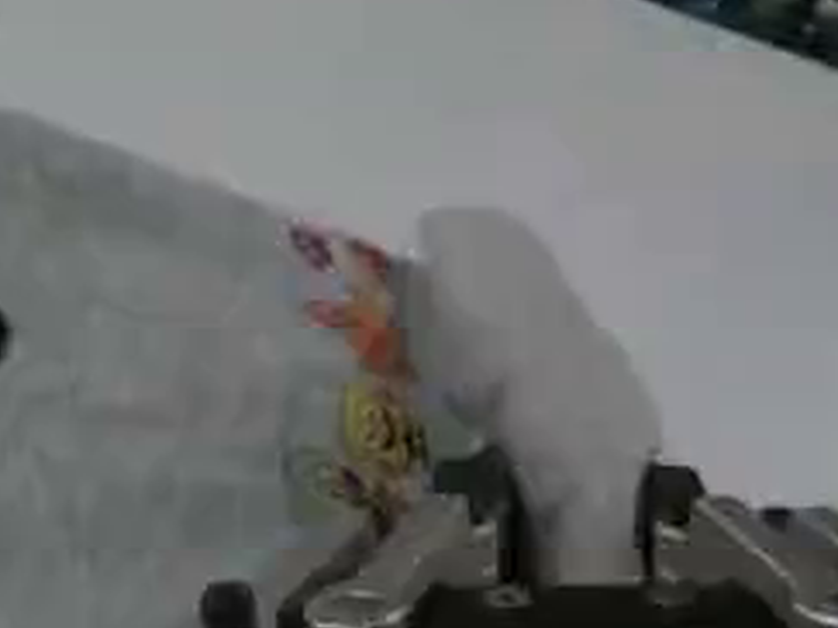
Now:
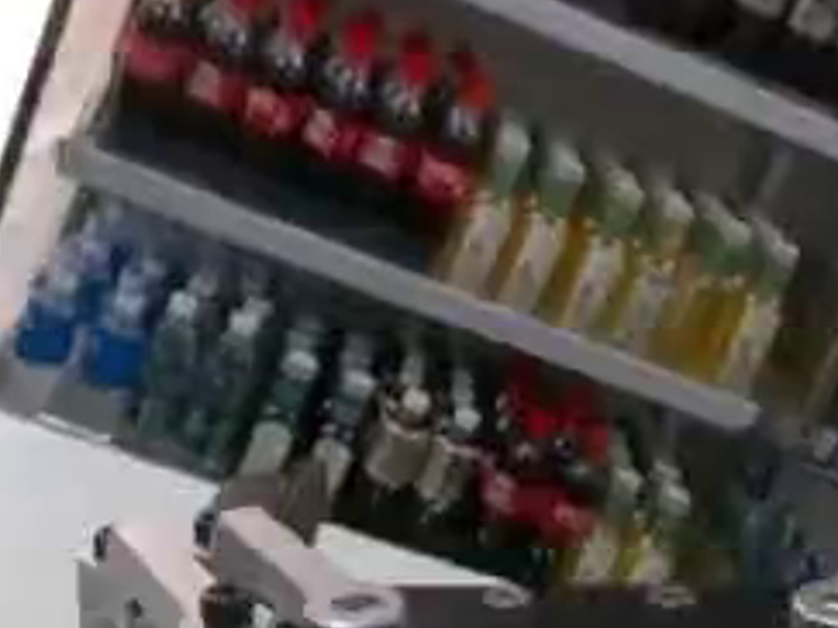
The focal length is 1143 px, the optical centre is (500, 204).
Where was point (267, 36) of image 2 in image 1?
out of view
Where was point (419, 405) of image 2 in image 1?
out of view
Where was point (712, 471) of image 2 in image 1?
out of view
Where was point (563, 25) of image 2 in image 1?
out of view
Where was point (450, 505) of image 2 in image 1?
out of view
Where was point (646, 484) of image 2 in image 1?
out of view
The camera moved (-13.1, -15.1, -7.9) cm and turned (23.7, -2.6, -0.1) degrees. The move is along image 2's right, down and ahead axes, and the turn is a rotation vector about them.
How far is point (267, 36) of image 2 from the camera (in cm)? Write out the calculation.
Match in image 1: out of view, so can't triangulate
Depth by eye ≈ 131.2 cm
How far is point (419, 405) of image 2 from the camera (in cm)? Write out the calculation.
Match in image 1: out of view, so can't triangulate
Depth by eye ≈ 137.0 cm
